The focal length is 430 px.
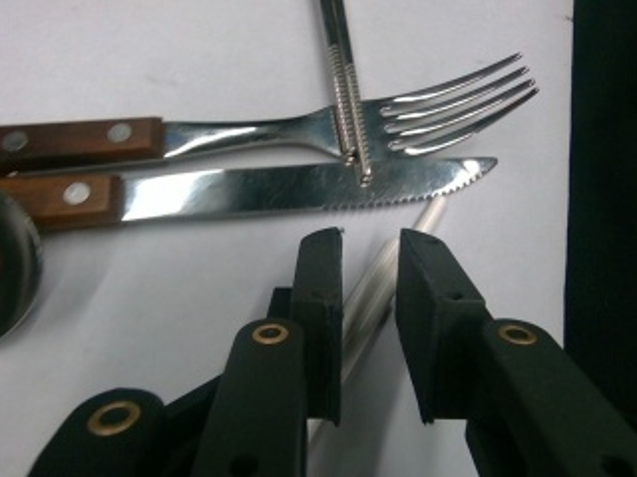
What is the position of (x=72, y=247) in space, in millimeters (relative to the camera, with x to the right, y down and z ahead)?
(-64, 2, 114)

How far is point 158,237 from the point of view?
11.6cm

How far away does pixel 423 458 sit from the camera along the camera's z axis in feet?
0.321

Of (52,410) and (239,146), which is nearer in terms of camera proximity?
(52,410)

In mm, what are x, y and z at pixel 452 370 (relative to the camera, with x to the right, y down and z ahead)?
(23, 23, 73)

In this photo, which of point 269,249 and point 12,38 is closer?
point 269,249

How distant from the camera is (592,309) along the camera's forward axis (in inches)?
6.53

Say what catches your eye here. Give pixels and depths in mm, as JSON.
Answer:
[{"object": "pale straw", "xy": [367, 297], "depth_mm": 99}, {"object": "knife", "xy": [295, 189], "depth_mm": 120}]

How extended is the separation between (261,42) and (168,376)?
0.109 m

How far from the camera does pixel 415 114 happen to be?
5.26 inches

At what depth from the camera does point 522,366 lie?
0.060m

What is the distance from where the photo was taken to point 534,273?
117mm

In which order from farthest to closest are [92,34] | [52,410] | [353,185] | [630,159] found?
1. [630,159]
2. [92,34]
3. [353,185]
4. [52,410]

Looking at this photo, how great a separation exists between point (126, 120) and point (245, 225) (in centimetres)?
4.4

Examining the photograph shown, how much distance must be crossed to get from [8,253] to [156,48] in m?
0.082

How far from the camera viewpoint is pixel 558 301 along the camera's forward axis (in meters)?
0.114

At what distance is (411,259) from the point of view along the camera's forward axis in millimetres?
86

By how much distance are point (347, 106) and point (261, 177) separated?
35 mm
